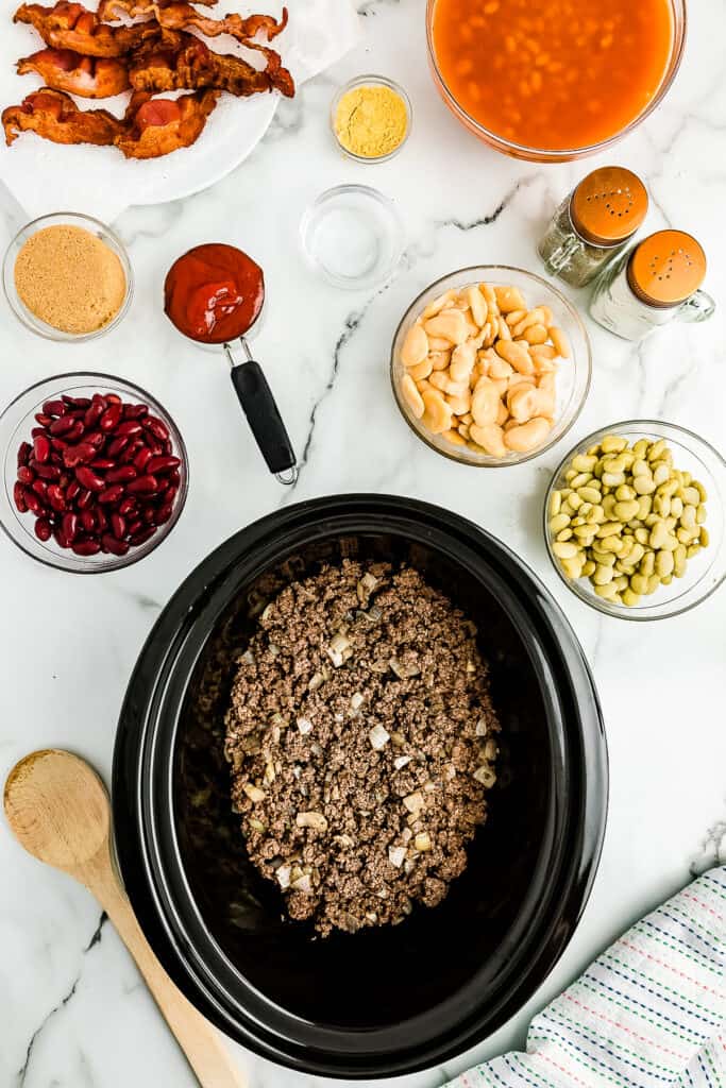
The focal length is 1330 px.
The Euclidean distance from the glass shaker jar near <593, 224> to the black slow cooker near <243, 913> measures 45.8 cm.
The real width of the cooked ground beef is roughly 16.3 cm.
Side to side, the width of the small glass bowl of water near <353, 236> is about 6.7 cm.
The true width of the glass shaker jar near <593, 224> is 4.6 cm.
Measured across, the small glass bowl of yellow powder near <371, 119> comes to 5.5 cm.
A straight line from the cooked ground beef near <359, 743> to the small glass bowl of yellow powder near <371, 119> would be 39.7 cm long.
To fit around the glass bowl of butter bean near <491, 367>, the fingers should spread 12.5 cm.
Width-wise, the black slow cooker comes in at 27.5 cm.
